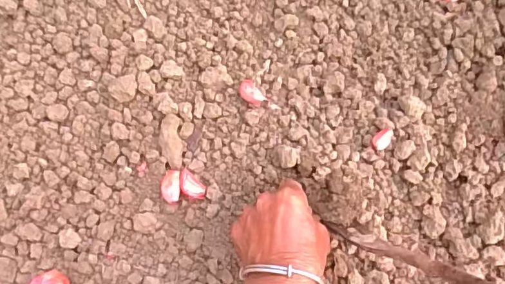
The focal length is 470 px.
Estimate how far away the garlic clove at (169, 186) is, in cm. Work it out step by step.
Edges: (170, 169), (170, 203)
Actual size ≈ 3.3 cm
Size in pixels = 203 - 169 = 34 px
Depth = focal length · actual size / size in pixels = 470 · 3.3 / 34 = 45.6 cm
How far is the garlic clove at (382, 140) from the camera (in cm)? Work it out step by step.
Edges: (373, 148), (392, 129)
Actual size ≈ 2.7 cm
Size in pixels = √((392 - 373)² + (148 - 129)²) = 27 px
Depth = focal length · actual size / size in pixels = 470 · 2.7 / 27 = 47.0 cm
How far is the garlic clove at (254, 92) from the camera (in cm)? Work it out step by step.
Edges: (241, 82), (260, 105)
Actual size ≈ 3.1 cm
Size in pixels = √((260 - 241)² + (105 - 82)²) = 30 px
Depth = focal length · actual size / size in pixels = 470 · 3.1 / 30 = 48.6 cm
